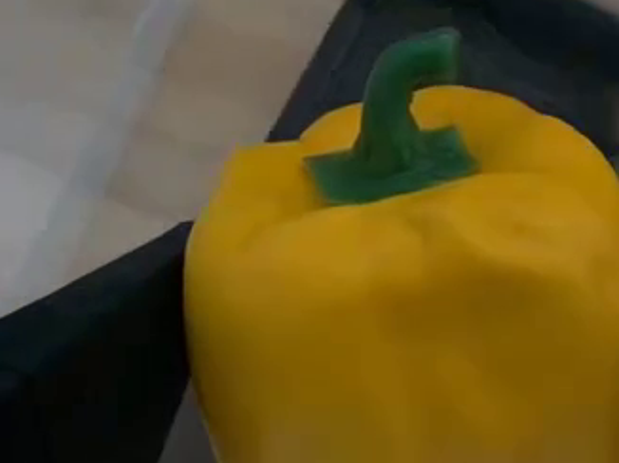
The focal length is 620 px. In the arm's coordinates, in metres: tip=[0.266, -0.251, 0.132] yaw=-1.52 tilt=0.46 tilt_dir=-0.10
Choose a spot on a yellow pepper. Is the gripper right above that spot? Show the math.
Yellow pepper: pixel (430, 293)
Going straight down, the gripper lands at: (427, 247)
Offset right in the image ~ -0.005 m
Offset up in the image ~ -0.003 m
Image right, in the arm's axes = (cos(yaw), sin(yaw)) = (cos(-1.52), sin(-1.52)) = (0.051, -0.999)
Image up, in the arm's axes = (-sin(yaw), cos(yaw)) = (0.999, 0.051)
Move = offset right * image right + offset up * image up = -0.005 * (0.051, -0.999) + (-0.003) * (0.999, 0.051) = (-0.003, 0.005) m
Goal = tip + move = (0.266, -0.251) + (-0.003, 0.005) = (0.263, -0.246) m
Length of the move = sqrt((-0.003)**2 + 0.005**2) = 0.006 m
Lined up (within 0.02 m)? 0.006 < 0.02, so yes
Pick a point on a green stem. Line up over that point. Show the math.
Green stem: pixel (399, 122)
Going straight down, the gripper lands at: (427, 247)
Offset right in the image ~ -0.008 m
Offset up in the image ~ 0.019 m
Image right, in the arm's axes = (cos(yaw), sin(yaw)) = (cos(-1.52), sin(-1.52)) = (0.051, -0.999)
Image up, in the arm's axes = (-sin(yaw), cos(yaw)) = (0.999, 0.051)
Move = offset right * image right + offset up * image up = -0.008 * (0.051, -0.999) + 0.019 * (0.999, 0.051) = (0.019, 0.009) m
Goal = tip + move = (0.266, -0.251) + (0.019, 0.009) = (0.285, -0.242) m
Length of the move = sqrt(0.019**2 + 0.009**2) = 0.021 m
Lined up to begin with (within 0.02 m)? 0.021 >= 0.02, so no
